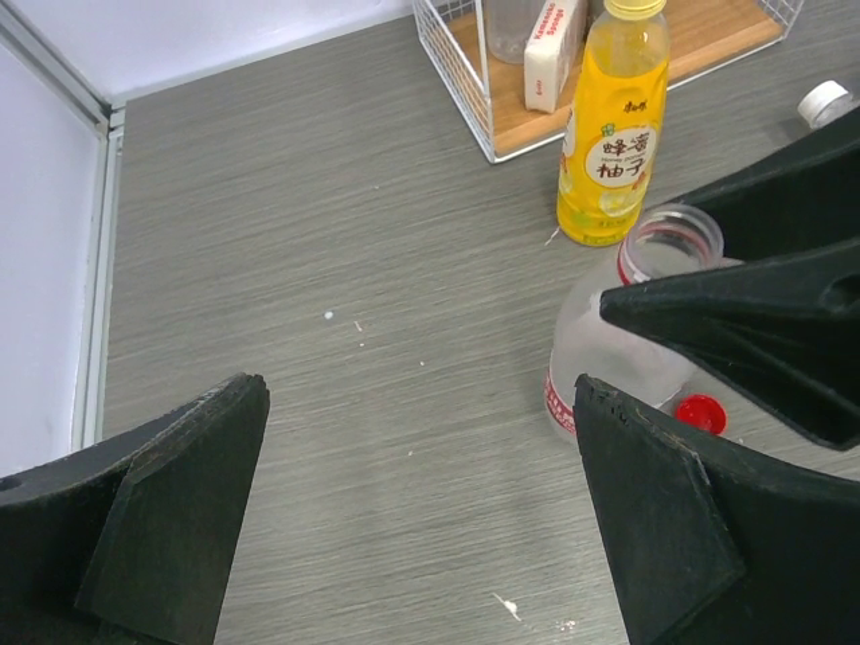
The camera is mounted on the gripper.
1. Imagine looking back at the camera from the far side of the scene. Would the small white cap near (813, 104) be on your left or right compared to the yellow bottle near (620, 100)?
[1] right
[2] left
2
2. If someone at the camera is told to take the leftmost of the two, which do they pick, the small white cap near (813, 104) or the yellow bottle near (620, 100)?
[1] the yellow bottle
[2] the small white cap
1
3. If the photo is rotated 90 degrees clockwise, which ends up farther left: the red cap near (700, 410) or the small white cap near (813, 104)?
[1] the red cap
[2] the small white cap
1
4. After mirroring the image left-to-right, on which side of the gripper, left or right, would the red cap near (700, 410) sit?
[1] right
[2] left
2
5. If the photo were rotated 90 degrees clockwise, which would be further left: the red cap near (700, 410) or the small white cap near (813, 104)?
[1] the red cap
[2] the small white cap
1
